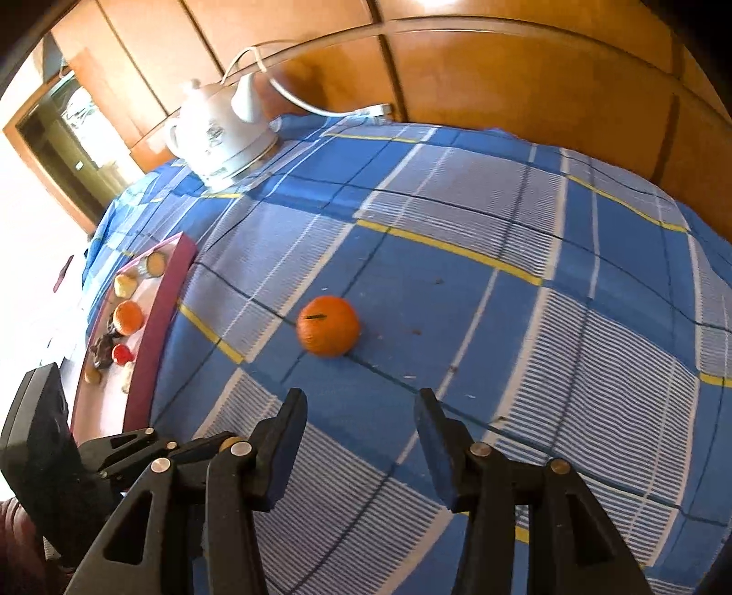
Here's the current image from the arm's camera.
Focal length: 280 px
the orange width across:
4.2 cm.
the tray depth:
24.2 cm.
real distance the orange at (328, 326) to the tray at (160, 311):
20.4 cm.
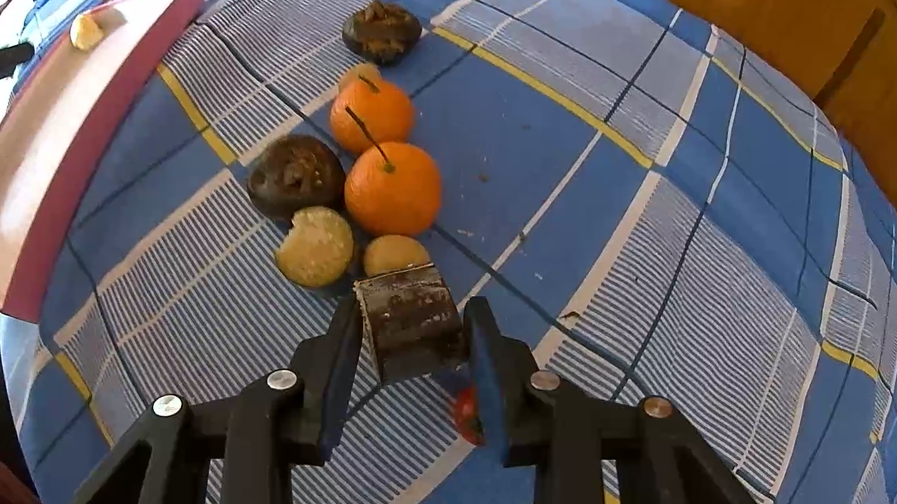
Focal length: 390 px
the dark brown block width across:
2.7 cm.
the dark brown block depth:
10.8 cm.
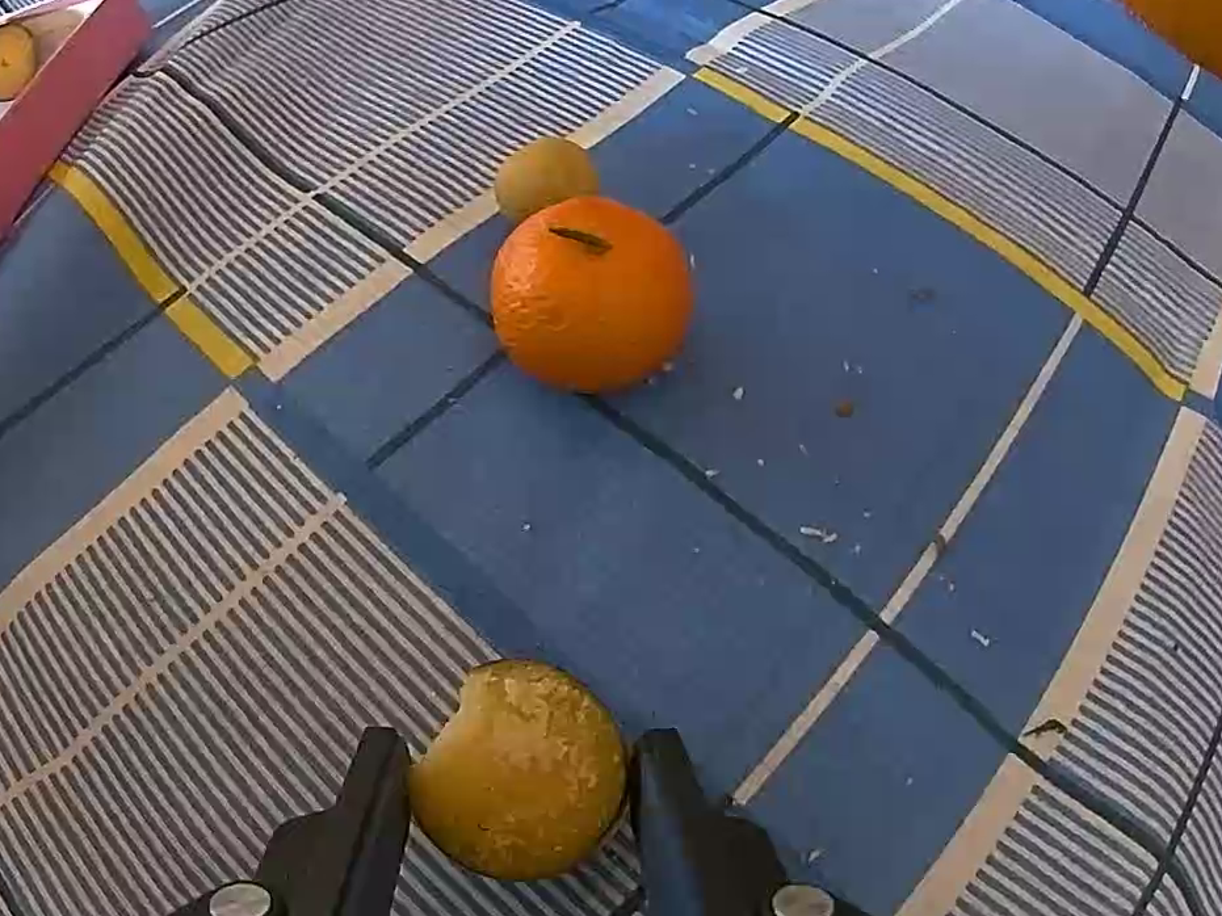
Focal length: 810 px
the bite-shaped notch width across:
2.9 cm.
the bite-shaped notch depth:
11.0 cm.
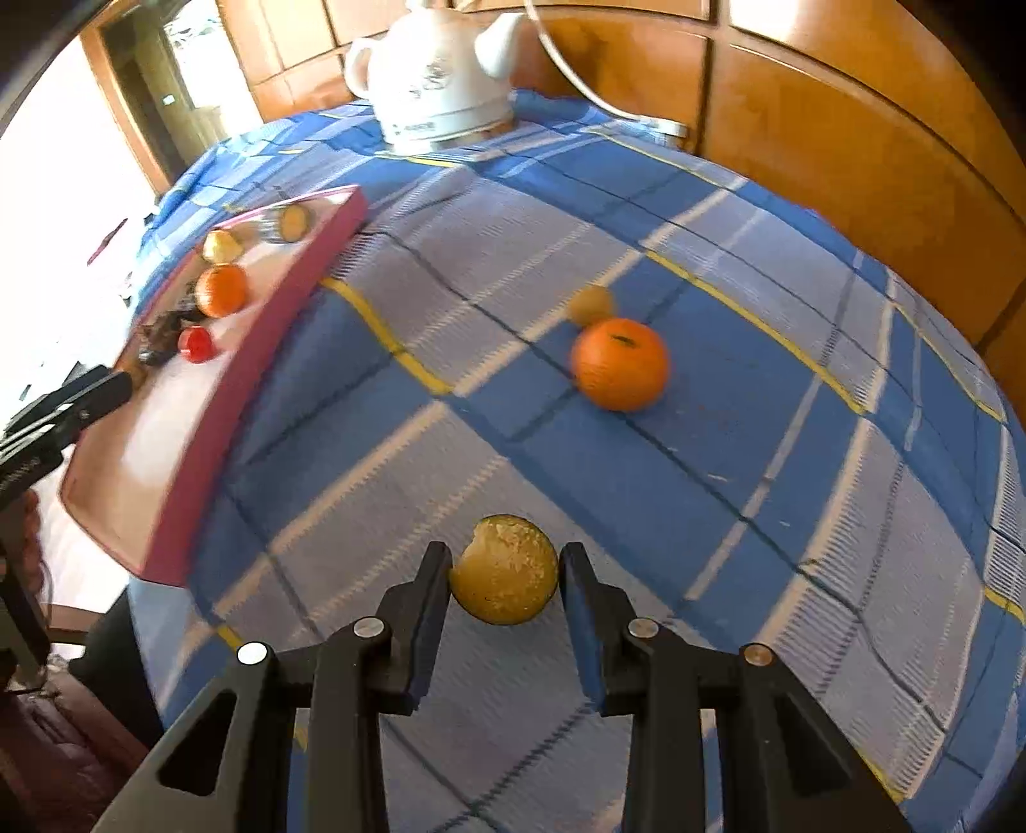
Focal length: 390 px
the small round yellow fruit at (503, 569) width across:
3.0 cm.
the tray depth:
18.7 cm.
